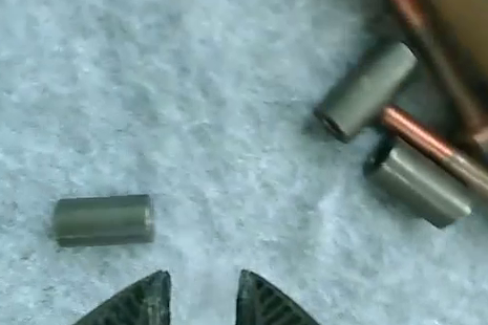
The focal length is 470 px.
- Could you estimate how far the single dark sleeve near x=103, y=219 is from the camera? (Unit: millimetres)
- 167 mm
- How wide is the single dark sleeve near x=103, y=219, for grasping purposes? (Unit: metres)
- 0.017 m
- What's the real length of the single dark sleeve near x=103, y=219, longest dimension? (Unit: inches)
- 1.4 in
